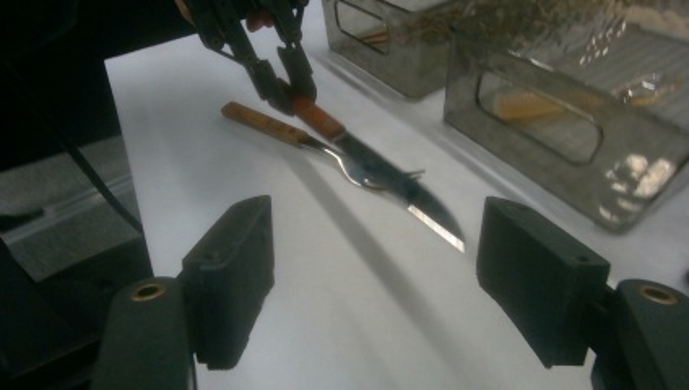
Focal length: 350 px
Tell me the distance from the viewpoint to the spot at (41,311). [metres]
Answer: I'd say 0.221 metres.
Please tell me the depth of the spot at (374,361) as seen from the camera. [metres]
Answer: Approximately 0.173 metres.
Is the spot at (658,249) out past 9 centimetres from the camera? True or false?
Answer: true
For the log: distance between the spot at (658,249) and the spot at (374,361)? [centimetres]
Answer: Straight line: 17.1 centimetres.
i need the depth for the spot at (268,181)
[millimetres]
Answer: It's about 265 millimetres away.
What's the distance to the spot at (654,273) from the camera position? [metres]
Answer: The spot at (654,273) sits about 0.188 metres away.
